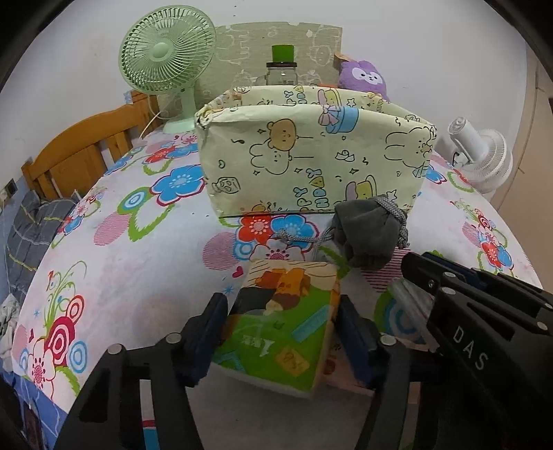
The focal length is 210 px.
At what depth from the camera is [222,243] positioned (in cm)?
16.9

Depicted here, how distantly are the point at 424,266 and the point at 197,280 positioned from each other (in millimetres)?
154

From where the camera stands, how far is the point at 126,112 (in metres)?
0.44

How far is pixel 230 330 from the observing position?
9.4 centimetres

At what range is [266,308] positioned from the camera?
9.9 cm

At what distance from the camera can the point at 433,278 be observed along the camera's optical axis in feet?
0.32

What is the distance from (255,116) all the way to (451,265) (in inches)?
6.22

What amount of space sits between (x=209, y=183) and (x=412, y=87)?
0.75 m

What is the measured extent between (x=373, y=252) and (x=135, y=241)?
8.16 inches

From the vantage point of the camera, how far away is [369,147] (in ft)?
0.45

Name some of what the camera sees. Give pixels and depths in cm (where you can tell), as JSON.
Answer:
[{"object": "green lid", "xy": [283, 54]}, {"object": "green fan", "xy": [166, 62]}, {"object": "pink packet", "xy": [332, 370], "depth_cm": 9.4}, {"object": "wooden headboard", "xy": [80, 152]}]

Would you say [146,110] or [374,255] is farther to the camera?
[146,110]

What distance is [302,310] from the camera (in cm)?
9.5

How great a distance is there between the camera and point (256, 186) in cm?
15.9

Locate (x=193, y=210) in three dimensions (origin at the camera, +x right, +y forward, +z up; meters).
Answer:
(-0.086, 0.201, 0.032)

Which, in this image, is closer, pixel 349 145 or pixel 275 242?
pixel 349 145

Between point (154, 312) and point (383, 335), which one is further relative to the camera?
point (154, 312)

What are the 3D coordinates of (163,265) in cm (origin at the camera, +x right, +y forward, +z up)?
(-9.4, 15.5, -1.9)
